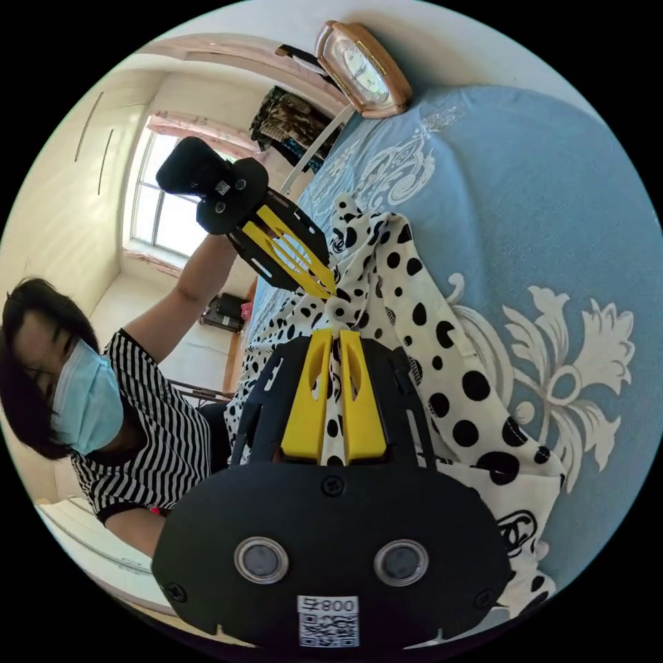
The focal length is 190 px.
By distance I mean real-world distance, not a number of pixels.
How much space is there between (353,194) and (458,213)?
0.932 feet

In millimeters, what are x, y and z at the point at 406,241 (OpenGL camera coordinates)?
(85, 108, -192)

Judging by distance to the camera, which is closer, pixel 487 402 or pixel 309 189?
pixel 487 402

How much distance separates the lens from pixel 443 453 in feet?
0.377

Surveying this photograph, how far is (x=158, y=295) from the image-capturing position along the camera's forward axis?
295.9 centimetres

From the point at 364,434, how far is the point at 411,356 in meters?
0.117

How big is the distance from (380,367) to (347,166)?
613 millimetres

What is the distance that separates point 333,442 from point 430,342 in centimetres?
14.5

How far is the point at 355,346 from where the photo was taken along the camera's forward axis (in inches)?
4.13

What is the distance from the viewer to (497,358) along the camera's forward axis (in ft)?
0.340

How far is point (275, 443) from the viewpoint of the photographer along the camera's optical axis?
0.197 ft

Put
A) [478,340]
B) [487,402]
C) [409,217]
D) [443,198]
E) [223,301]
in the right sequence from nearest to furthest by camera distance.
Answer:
1. [487,402]
2. [478,340]
3. [443,198]
4. [409,217]
5. [223,301]

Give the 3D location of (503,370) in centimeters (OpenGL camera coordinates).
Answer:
(11.6, -2.2, -9.9)

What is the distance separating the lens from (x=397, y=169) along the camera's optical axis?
0.246m

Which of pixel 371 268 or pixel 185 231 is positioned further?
pixel 185 231

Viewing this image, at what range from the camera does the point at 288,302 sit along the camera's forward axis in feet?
1.280

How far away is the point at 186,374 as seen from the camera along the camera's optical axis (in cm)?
317.9

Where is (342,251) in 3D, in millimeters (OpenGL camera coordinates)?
(19, 129, -271)

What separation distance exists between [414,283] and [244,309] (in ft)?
12.694

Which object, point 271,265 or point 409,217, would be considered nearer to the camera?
point 271,265

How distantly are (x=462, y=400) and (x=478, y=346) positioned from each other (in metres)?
0.041

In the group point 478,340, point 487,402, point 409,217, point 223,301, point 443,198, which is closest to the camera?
point 487,402

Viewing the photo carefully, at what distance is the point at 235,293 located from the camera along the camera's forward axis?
4.007 m
